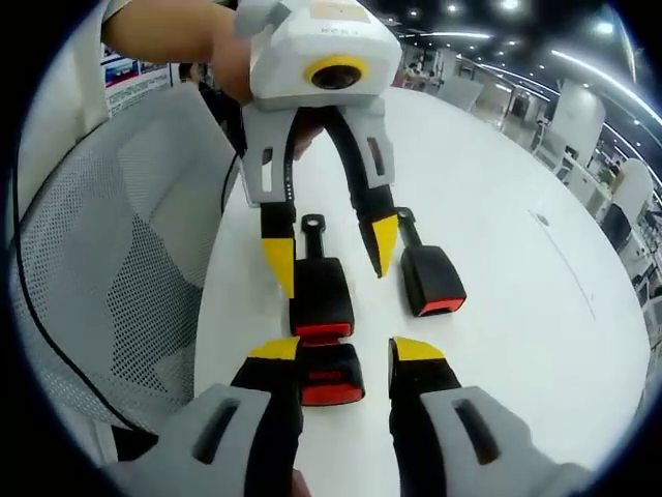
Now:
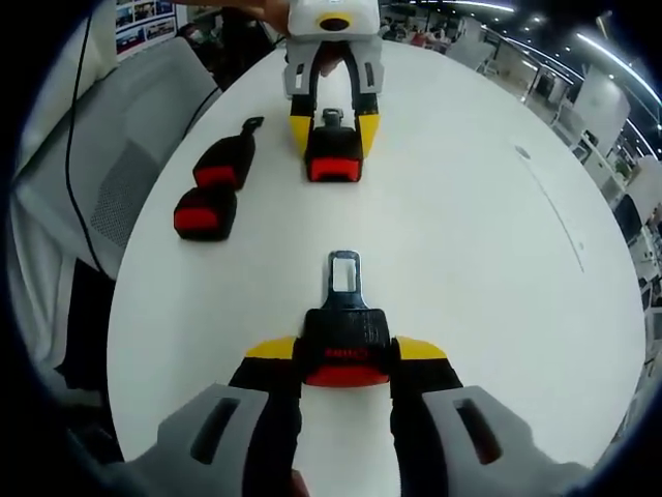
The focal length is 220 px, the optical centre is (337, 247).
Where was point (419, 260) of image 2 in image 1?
[501, 368]
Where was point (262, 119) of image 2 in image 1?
[321, 217]
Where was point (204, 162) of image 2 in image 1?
[303, 309]
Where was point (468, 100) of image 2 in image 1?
[483, 163]
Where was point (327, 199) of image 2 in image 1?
[433, 333]
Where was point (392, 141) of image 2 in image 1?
[456, 245]
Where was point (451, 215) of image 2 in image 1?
[513, 319]
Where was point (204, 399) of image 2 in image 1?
on the gripper
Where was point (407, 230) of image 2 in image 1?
[491, 346]
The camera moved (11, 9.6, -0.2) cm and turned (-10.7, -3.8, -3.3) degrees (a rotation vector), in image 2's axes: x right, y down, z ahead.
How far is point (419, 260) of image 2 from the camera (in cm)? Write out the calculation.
Match in image 1: (501, 368)
Lens distortion: too large to triangulate
Depth: about 16.8 cm
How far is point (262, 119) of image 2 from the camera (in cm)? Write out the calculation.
Match in image 1: (321, 217)
Lens distortion: too large to triangulate
Depth: about 26.4 cm
